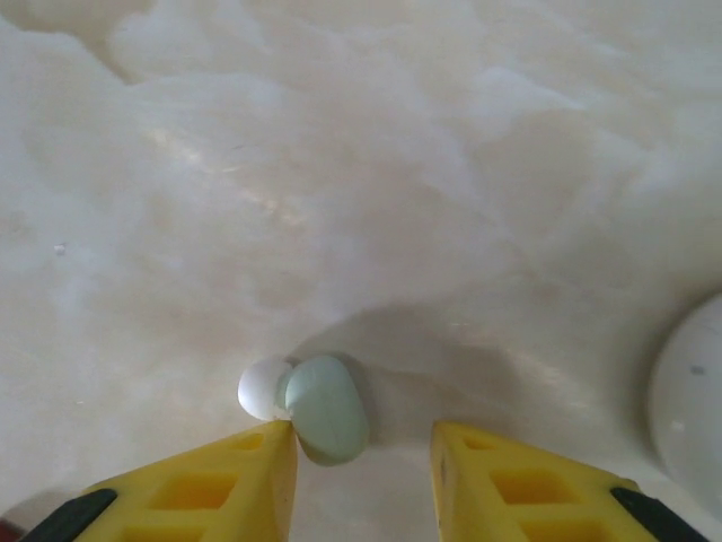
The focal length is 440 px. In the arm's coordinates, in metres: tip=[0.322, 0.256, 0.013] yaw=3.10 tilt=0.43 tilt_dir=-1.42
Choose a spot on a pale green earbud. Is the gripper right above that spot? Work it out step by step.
Pale green earbud: pixel (328, 410)
Going straight down, the gripper lands at: (367, 438)
Error right in the image ≈ -0.007 m
Error up in the image ≈ 0.007 m
Image right, in the arm's axes = (cos(yaw), sin(yaw)) = (cos(3.10), sin(3.10)) = (-0.999, 0.042)
Image up, in the arm's axes = (-sin(yaw), cos(yaw)) = (-0.042, -0.999)
Move = error right × image right + error up × image up = -0.007 × (-0.999, 0.042) + 0.007 × (-0.042, -0.999) = (0.007, -0.007) m
Goal = tip + move = (0.322, 0.256) + (0.007, -0.007) = (0.329, 0.249) m
Distance to move = √(0.007² + (-0.007)²) = 0.010 m
Lined up (within 0.02 m)? 0.010 < 0.02, so yes
